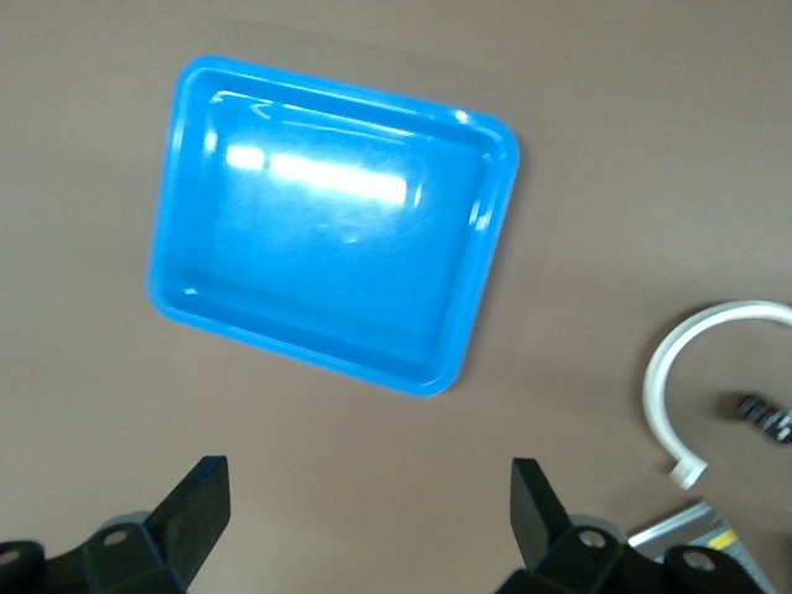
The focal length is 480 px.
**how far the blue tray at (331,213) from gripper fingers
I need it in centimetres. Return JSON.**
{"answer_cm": 35.4}

